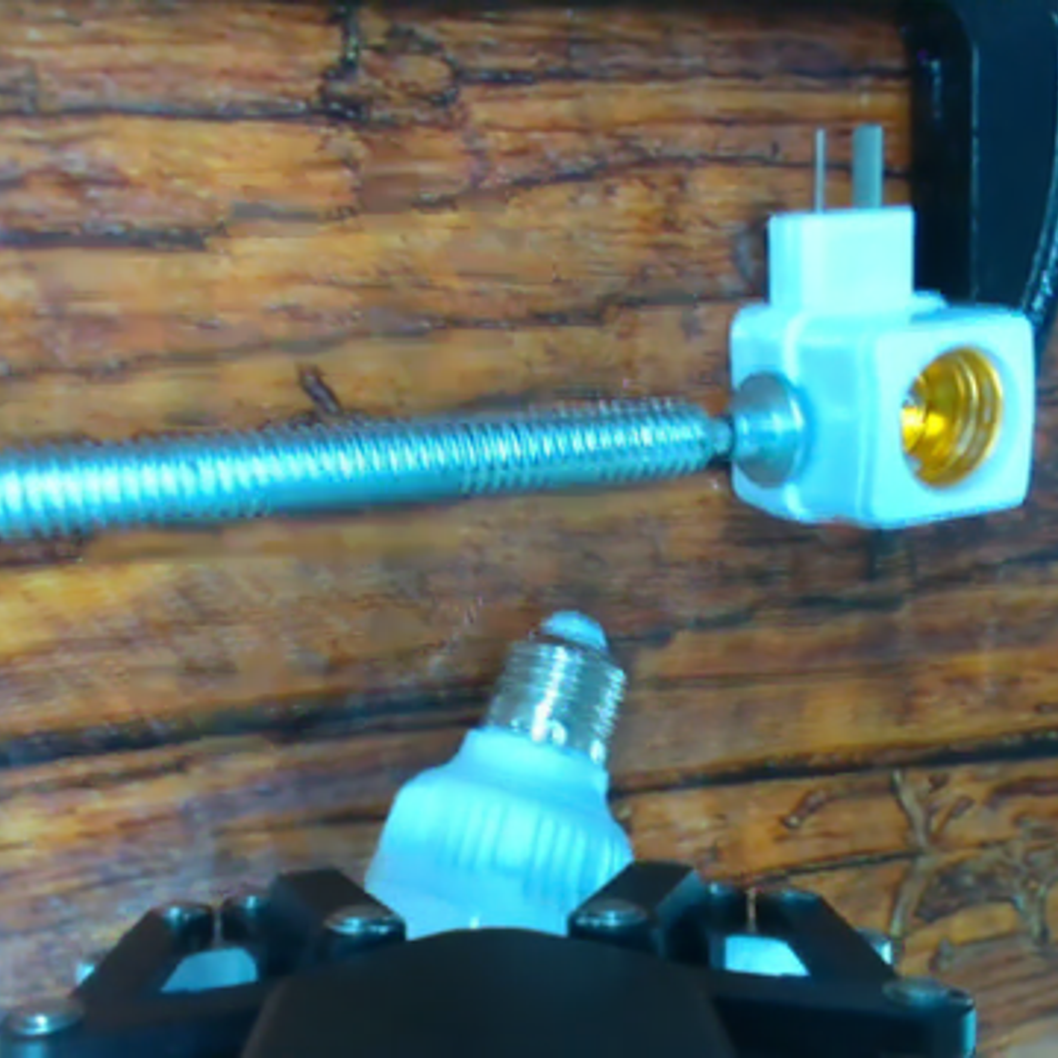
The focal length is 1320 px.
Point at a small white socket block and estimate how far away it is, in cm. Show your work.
Position in the image: (847, 333)
Edges: (733, 346), (1033, 346)
Apparent size = 1033 - 733 = 300 px
Physical size ≈ 5.8 cm
Depth = focal length · physical size / apparent size = 1320 · 5.8 / 300 = 25.5 cm
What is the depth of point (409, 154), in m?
0.248
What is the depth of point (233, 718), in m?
0.255
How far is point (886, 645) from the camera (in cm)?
31.9
